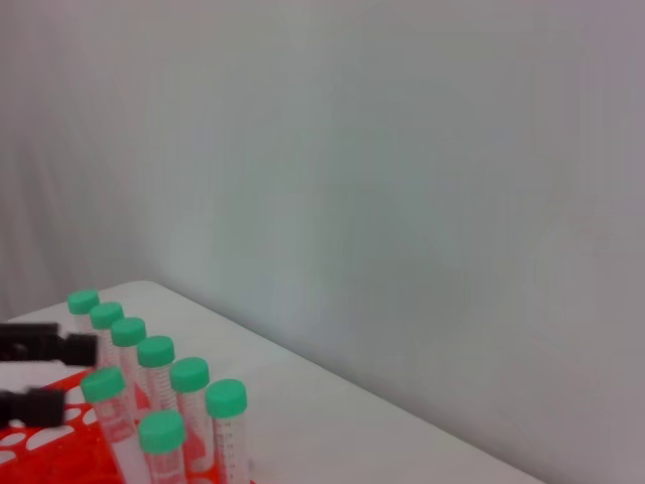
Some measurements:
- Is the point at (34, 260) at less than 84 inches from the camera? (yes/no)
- Yes
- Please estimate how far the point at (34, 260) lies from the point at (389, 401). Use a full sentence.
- The direct distance between the point at (34, 260) and the point at (389, 401) works out to 29.9 inches.
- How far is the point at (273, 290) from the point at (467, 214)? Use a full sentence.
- The distance of the point at (273, 290) from the point at (467, 214) is about 9.5 inches.
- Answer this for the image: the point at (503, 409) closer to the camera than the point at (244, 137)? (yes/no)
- Yes
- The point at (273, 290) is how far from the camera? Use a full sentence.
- The camera sees the point at (273, 290) at a depth of 23.2 inches.
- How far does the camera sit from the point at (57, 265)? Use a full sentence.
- Along the camera's viewing axis, the point at (57, 265) is 38.2 inches out.
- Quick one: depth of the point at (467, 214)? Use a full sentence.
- Relative to the camera, the point at (467, 214) sits at a depth of 16.2 inches.
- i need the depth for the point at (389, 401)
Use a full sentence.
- As far as I can tell, the point at (389, 401) is 20.3 inches from the camera.
